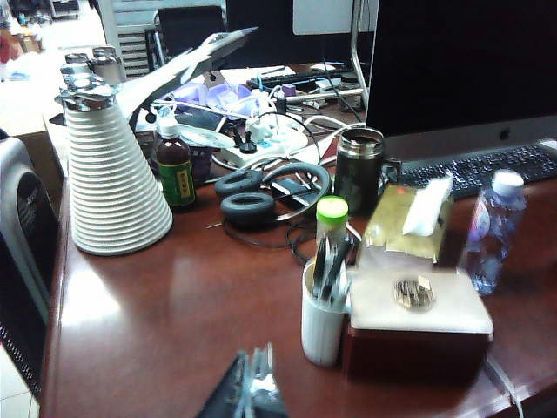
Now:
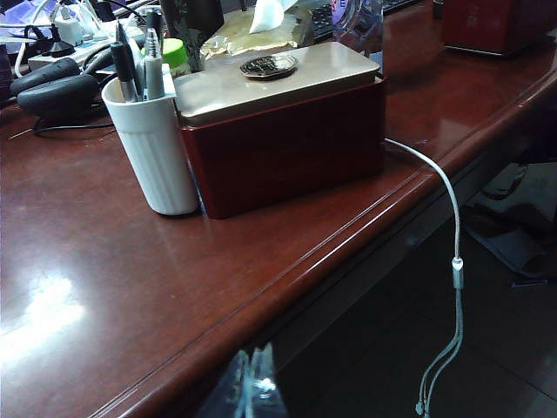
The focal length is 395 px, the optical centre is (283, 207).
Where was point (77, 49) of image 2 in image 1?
[258, 147]
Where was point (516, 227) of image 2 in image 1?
out of view
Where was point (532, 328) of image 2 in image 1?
out of view
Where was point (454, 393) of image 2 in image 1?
out of view
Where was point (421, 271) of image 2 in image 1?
hidden
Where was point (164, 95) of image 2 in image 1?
[343, 305]
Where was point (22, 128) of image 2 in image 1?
[215, 219]
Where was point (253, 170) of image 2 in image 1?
[383, 362]
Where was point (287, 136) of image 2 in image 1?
[413, 350]
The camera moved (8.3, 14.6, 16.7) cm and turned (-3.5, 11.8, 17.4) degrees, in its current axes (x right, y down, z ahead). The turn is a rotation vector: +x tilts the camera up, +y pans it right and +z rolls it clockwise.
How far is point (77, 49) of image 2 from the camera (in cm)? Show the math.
Match in image 1: (258, 147)
Lens distortion: small
Without the rotation = (258, 147) rotated by (3.5, -11.8, -17.4) degrees = (153, 143)
Parallax in y = 143 − 49 = 94 px
Pixels from centre = 143 − 207 = -64 px
Depth = (focal length × move down − pixels from centre × move ahead) / parallax = (395 × 14.6 − (-64) × 16.7) / 94 = (5767 − (-1068.8)) / 94 = 6835.8 / 94 = 72.7 cm
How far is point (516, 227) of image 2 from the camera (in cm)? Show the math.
Match in image 1: out of view, so can't triangulate
Depth ≈ 125.8 cm
